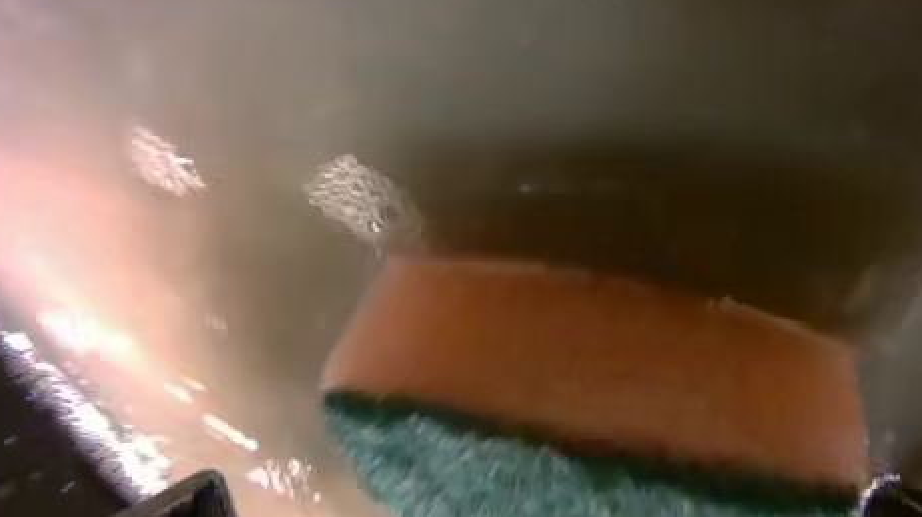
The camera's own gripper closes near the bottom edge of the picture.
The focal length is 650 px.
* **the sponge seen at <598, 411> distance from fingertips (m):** 0.035
